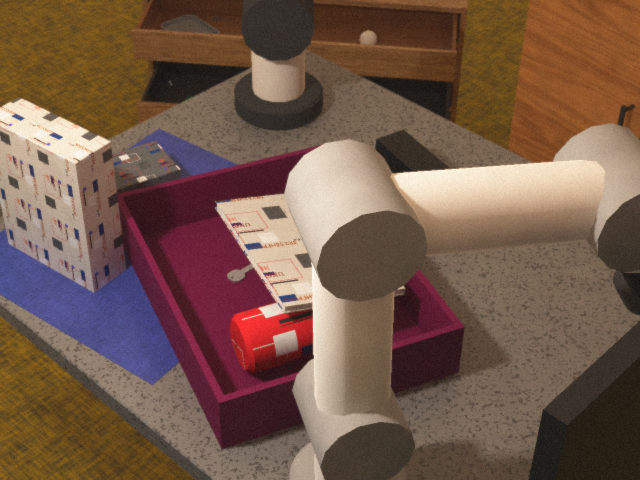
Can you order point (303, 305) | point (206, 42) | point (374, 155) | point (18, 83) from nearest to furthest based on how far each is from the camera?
point (374, 155) < point (303, 305) < point (206, 42) < point (18, 83)

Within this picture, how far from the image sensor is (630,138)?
1.06m

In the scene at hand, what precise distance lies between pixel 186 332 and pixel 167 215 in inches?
11.28

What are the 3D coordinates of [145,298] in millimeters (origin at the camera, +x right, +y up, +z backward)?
(-222, -74, -1458)

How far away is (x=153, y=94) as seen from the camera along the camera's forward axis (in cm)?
296.5

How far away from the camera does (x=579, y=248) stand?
1551 mm

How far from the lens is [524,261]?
152.8 cm

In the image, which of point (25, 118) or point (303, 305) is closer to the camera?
point (303, 305)

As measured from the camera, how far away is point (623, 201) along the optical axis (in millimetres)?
999

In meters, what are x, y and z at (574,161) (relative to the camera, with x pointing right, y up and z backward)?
(0.232, 0.072, -1.046)

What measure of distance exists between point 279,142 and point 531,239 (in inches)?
30.55

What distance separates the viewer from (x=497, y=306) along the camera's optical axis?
4.784 feet

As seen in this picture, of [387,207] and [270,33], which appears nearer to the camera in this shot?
[387,207]

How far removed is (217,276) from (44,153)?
0.904 feet

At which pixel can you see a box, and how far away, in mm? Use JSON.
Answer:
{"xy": [60, 194], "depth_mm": 1391}

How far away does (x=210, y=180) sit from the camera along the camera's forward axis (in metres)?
1.54

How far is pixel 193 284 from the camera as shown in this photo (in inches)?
58.12

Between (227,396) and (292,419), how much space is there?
0.318 ft
